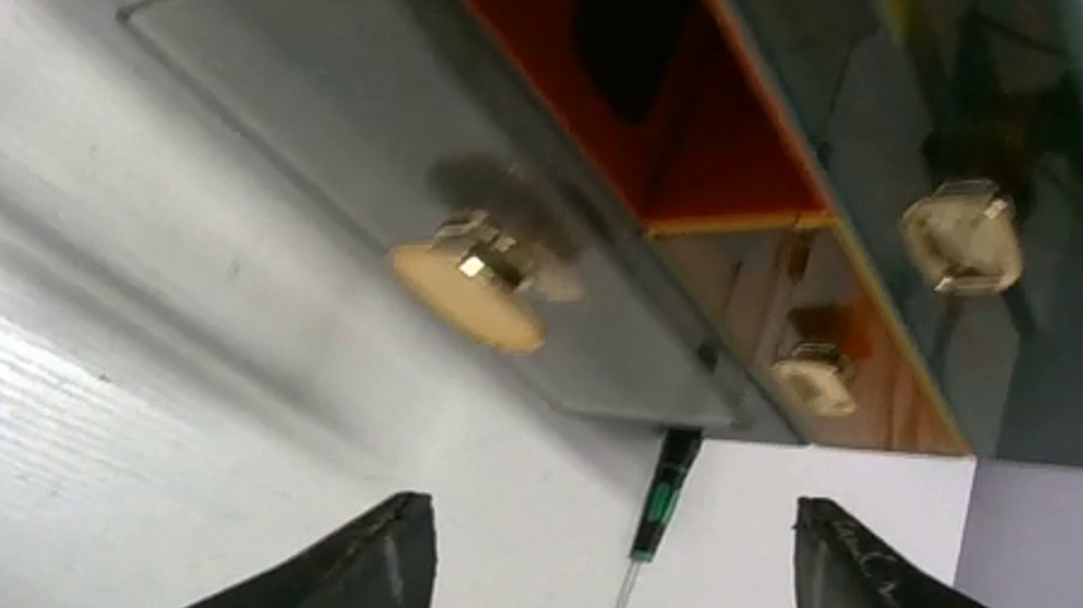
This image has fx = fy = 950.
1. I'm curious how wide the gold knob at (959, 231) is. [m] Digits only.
0.027
